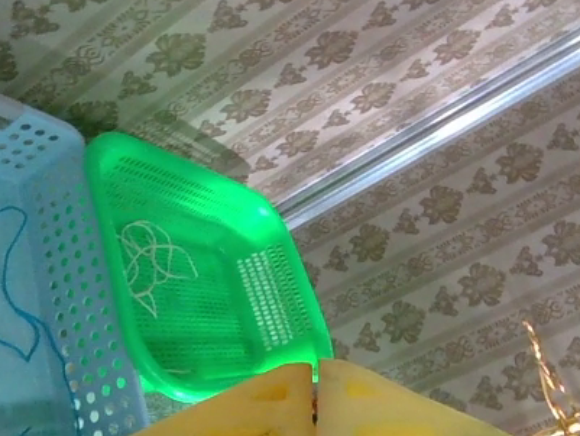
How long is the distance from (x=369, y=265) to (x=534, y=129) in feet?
1.104

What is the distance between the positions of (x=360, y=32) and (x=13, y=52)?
1.287ft

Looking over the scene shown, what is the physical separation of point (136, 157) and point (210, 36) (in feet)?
0.522

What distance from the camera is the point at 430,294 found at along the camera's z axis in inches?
34.38

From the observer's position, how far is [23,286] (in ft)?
1.618

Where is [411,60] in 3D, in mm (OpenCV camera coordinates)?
(170, -220, 769)

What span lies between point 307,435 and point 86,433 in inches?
17.21

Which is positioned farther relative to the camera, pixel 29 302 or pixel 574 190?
pixel 574 190

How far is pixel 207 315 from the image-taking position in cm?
71.3

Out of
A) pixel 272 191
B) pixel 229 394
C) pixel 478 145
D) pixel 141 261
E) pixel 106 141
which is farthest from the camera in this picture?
pixel 272 191

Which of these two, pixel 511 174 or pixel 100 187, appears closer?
pixel 100 187

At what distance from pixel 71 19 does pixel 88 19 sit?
0.016m

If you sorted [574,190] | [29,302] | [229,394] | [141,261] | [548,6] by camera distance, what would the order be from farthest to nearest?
[574,190], [548,6], [141,261], [29,302], [229,394]

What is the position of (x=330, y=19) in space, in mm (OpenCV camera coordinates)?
(48, -235, 654)

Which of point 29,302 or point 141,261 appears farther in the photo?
point 141,261

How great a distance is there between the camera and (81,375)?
0.464 metres

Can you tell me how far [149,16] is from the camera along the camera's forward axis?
1.873 feet

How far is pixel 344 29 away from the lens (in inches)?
26.67

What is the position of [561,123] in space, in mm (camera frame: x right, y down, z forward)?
(412, -143, 832)

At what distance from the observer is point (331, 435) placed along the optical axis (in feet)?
0.226

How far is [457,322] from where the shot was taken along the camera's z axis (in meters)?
0.843

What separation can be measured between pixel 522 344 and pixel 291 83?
485mm

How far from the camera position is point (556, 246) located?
80.1 centimetres
